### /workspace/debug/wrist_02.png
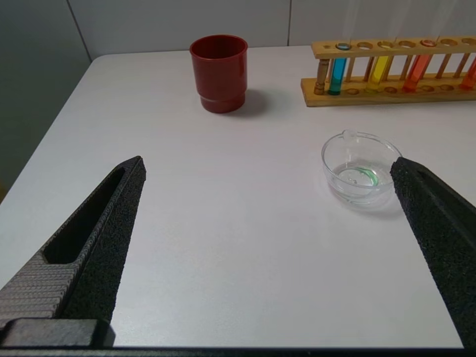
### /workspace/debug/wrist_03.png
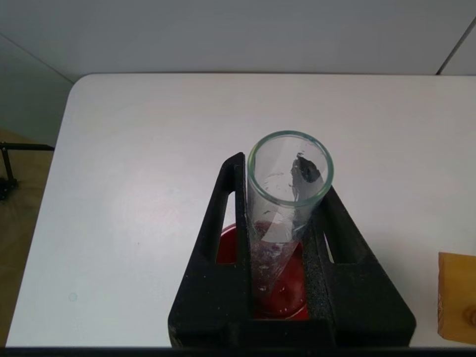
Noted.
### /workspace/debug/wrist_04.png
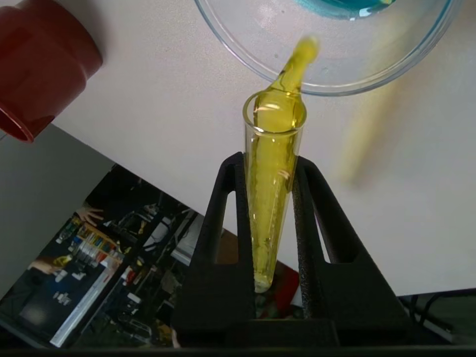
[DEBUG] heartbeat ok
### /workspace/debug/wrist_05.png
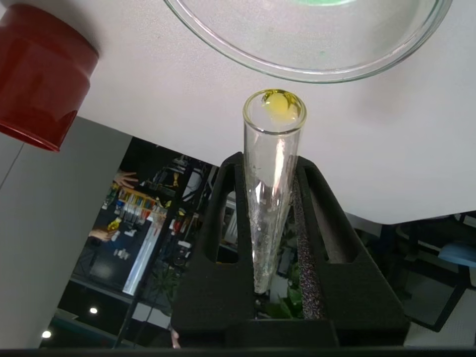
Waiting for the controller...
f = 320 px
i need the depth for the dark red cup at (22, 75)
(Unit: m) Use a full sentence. The depth at the dark red cup at (22, 75) is 0.225m.
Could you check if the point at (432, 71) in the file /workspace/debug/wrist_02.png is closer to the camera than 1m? Yes
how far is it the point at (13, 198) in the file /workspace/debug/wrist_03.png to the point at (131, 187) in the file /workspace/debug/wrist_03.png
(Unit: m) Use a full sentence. The Euclidean distance from the point at (13, 198) in the file /workspace/debug/wrist_03.png to the point at (131, 187) in the file /workspace/debug/wrist_03.png measures 1.295m.
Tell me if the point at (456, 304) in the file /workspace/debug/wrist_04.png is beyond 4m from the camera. No
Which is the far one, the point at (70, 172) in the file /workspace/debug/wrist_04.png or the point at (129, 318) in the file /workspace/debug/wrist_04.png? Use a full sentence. Of the pair the point at (70, 172) in the file /workspace/debug/wrist_04.png and the point at (129, 318) in the file /workspace/debug/wrist_04.png, the one farther out is the point at (129, 318) in the file /workspace/debug/wrist_04.png.
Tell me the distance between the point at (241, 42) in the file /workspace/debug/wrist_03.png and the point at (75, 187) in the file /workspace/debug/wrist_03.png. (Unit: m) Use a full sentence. Measured point to point, the point at (241, 42) in the file /workspace/debug/wrist_03.png and the point at (75, 187) in the file /workspace/debug/wrist_03.png are 0.233m apart.
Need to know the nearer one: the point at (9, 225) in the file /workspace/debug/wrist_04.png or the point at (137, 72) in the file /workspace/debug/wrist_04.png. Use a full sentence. Out of the point at (9, 225) in the file /workspace/debug/wrist_04.png and the point at (137, 72) in the file /workspace/debug/wrist_04.png, closest to the camera is the point at (137, 72) in the file /workspace/debug/wrist_04.png.
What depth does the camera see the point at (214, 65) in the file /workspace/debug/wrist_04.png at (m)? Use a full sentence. From where the picture was taken, the point at (214, 65) in the file /workspace/debug/wrist_04.png is about 0.212m away.
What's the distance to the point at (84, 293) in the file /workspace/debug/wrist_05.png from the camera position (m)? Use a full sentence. Measured from the camera, the point at (84, 293) in the file /workspace/debug/wrist_05.png is 3.793m away.
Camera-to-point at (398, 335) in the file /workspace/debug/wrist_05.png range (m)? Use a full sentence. Measured from the camera, the point at (398, 335) in the file /workspace/debug/wrist_05.png is 0.067m away.
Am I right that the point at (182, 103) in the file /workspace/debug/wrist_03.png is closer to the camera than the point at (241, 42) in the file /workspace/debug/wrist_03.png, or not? No
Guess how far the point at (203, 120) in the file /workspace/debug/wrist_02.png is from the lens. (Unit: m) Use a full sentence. Looking through the camera, the point at (203, 120) in the file /workspace/debug/wrist_02.png is about 0.478m away.
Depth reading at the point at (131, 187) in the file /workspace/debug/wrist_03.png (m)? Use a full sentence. The point at (131, 187) in the file /workspace/debug/wrist_03.png has a depth from the camera of 0.335m.
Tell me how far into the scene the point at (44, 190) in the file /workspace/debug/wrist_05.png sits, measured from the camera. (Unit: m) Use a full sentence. Seen from the camera, the point at (44, 190) in the file /workspace/debug/wrist_05.png lies at a depth of 0.644m.
